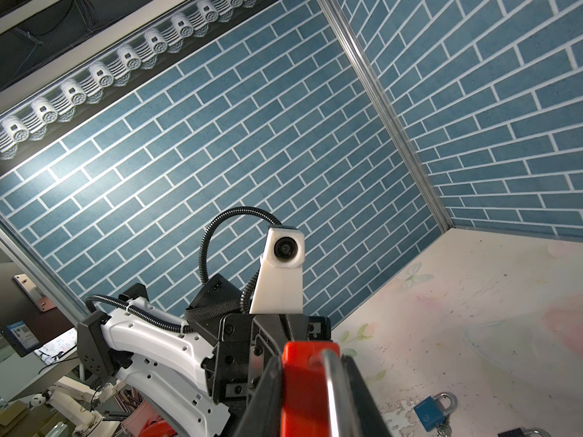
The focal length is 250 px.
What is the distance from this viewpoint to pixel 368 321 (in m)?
0.654

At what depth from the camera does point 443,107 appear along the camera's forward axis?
59.8cm

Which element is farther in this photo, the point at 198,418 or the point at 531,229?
the point at 531,229

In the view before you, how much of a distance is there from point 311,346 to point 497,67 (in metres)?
0.607

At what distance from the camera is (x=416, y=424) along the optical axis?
374mm

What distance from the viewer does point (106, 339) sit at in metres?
0.373

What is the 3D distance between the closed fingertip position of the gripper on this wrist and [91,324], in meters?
0.396

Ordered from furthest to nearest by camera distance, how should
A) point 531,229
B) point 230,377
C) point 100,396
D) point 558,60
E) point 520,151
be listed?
point 100,396, point 531,229, point 520,151, point 558,60, point 230,377

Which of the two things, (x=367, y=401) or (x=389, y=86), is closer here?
(x=367, y=401)

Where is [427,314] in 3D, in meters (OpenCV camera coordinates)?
(0.318, 0.209, 0.542)

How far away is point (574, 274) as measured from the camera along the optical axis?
404mm

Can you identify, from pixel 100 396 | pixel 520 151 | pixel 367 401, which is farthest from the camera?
pixel 100 396

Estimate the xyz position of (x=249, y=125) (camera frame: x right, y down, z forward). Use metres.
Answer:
(-0.118, -0.250, 0.732)

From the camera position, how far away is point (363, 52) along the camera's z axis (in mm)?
741

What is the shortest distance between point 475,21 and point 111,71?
81.6 centimetres

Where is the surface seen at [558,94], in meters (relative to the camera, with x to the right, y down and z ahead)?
(0.445, -0.195, 0.385)

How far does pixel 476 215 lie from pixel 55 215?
1.159 m

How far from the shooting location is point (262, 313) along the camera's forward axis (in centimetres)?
22.1

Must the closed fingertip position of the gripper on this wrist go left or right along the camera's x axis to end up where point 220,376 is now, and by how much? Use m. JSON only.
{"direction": "left", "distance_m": 0.064}

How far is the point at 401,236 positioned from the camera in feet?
2.688

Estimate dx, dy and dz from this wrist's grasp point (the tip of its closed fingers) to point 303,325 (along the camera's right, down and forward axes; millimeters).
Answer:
(4, 26, 101)

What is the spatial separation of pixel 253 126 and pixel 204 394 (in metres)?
0.618

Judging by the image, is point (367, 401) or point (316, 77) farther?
point (316, 77)

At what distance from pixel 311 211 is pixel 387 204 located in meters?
0.263

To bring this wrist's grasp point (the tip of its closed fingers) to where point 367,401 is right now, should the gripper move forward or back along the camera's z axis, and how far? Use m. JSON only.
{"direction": "back", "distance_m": 0.025}

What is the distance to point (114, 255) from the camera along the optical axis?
70.2 centimetres

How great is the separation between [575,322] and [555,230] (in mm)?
260
